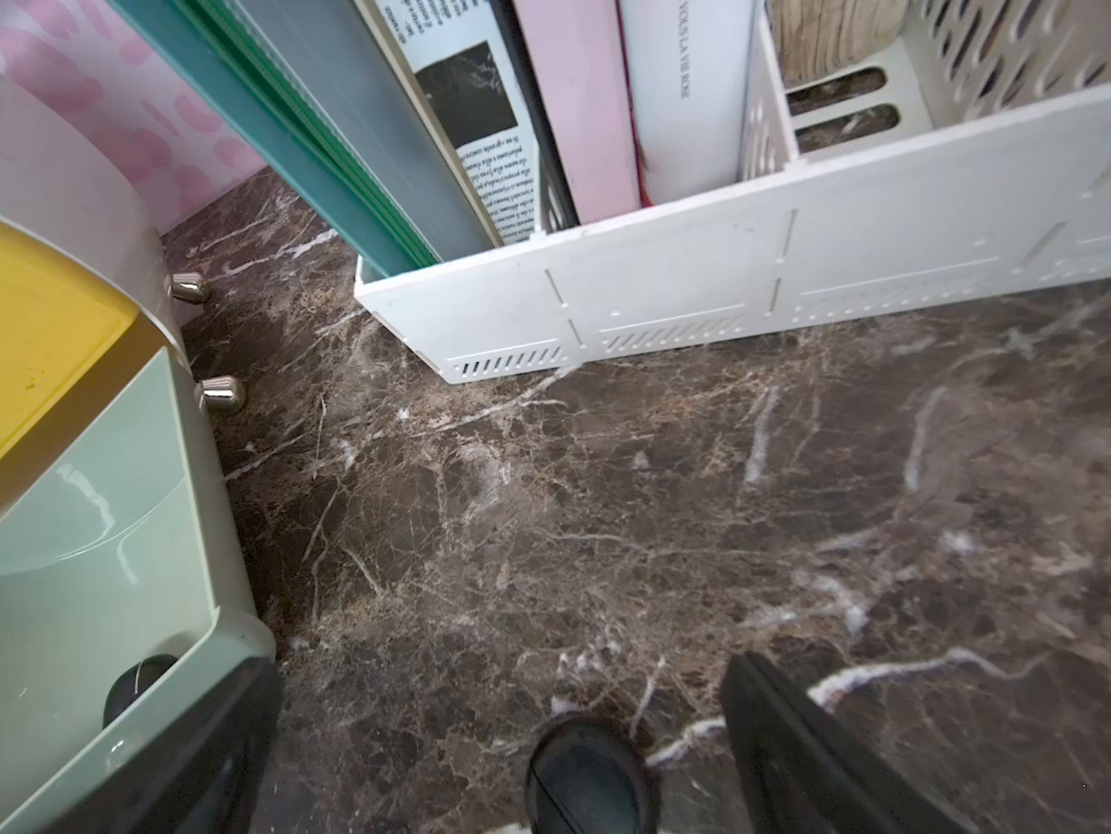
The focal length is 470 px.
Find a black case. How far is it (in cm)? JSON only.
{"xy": [591, 776], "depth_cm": 17.2}
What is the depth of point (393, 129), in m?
0.178
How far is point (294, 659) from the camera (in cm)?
25.7
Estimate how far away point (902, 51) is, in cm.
22.3
